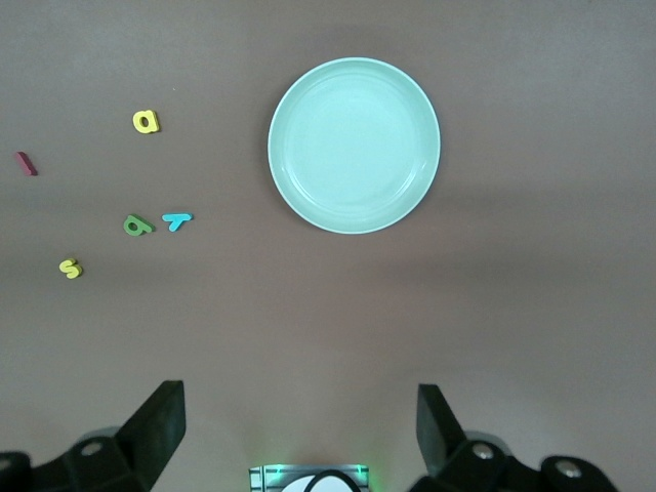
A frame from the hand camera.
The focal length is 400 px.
distance from camera to the spot at <528, 351> - 58.7 centimeters.
depth reading for the spot at <562, 308> - 56.4 centimeters.
estimated 3D distance, the spot at <89, 373> to the spot at <0, 344> - 12.5 centimeters.
farther of the spot at <185, 457> and the spot at <323, 230> - The spot at <185, 457>.
camera depth of the spot at <494, 198> - 50.6 centimeters.
the spot at <323, 230> ↔ the spot at <185, 457> distance - 44.9 centimeters.
